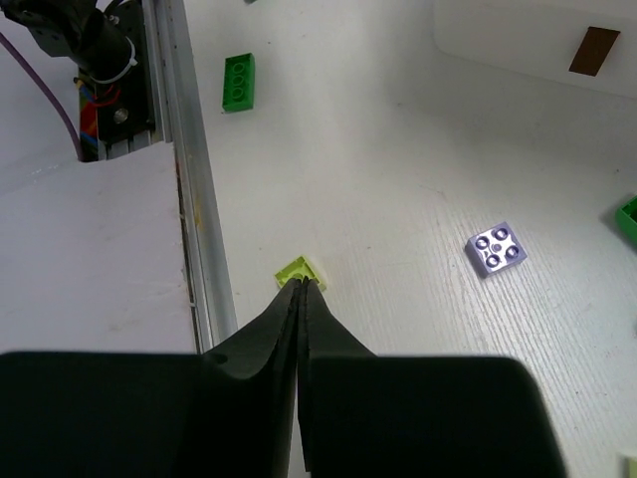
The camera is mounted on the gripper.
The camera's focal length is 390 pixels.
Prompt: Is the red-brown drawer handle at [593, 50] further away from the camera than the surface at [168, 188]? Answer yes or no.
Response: no

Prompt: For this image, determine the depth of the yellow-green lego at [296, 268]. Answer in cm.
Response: around 33.8 cm

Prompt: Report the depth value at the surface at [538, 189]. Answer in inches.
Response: around 12.6 in

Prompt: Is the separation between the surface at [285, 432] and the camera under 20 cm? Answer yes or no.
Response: yes

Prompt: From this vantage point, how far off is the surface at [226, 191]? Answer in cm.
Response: around 39.7 cm

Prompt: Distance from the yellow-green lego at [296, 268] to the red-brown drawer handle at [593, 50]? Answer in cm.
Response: around 28.2 cm

